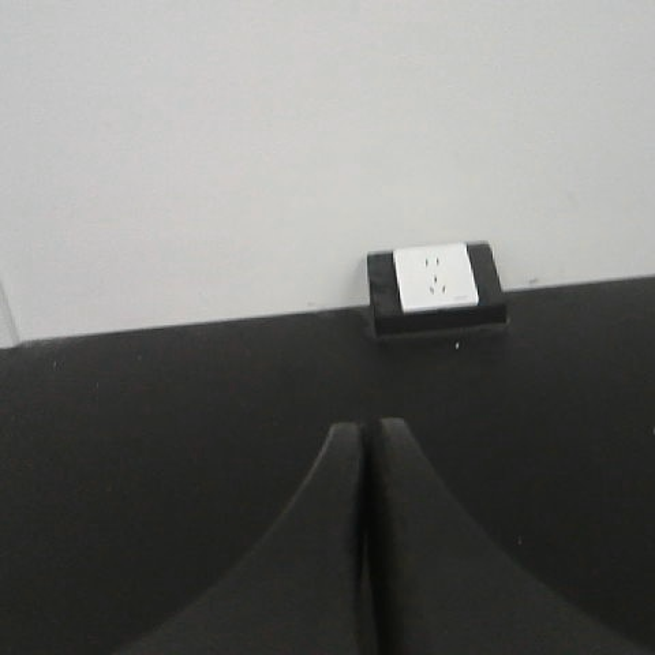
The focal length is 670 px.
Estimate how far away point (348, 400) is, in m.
0.629
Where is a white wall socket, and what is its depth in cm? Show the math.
Pixel: (434, 273)
Edges: (397, 281), (473, 273)
Size in the image = √((473 − 397)² + (281 − 273)²) = 76 px
True size ≈ 8.7 cm
Depth = focal length × true size ÷ size in the image = 670 × 8.7 ÷ 76 = 76.7 cm
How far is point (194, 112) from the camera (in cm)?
72.1
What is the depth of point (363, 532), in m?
0.095
